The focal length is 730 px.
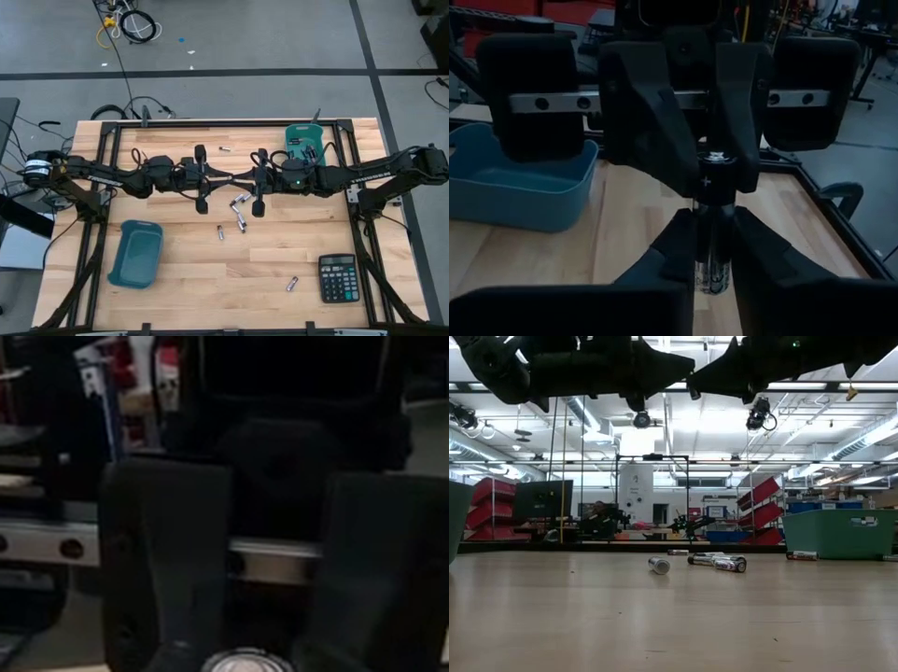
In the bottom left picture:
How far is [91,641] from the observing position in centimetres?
279.8

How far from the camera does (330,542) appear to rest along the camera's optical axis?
0.497 feet

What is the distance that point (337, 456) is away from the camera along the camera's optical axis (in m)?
0.179

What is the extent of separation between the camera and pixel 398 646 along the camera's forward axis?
15.1 centimetres

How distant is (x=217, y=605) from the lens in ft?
0.462

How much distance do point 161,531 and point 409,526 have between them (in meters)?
0.050

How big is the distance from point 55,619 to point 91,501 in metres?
0.035

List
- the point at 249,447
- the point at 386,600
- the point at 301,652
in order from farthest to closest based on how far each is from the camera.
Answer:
the point at 249,447 > the point at 386,600 > the point at 301,652

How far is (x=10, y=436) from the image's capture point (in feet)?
0.589

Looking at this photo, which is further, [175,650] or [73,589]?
[73,589]

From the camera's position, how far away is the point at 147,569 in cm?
15.8

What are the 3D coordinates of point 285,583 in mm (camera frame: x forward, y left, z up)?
(175, -14, -19)

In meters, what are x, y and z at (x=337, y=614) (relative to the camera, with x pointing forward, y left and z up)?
(0.142, -0.021, -0.022)

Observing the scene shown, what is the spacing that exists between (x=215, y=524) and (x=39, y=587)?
66 millimetres

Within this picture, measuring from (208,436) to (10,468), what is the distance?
5.0cm

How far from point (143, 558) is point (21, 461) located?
0.046 meters

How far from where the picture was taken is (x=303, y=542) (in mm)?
178

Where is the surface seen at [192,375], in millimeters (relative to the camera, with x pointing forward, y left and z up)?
(182, 8, 31)

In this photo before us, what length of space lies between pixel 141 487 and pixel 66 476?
37 millimetres

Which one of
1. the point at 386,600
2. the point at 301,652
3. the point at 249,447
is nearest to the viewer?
the point at 301,652

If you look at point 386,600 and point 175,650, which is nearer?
point 175,650

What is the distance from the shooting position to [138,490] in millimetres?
156

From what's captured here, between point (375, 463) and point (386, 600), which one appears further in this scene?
point (375, 463)
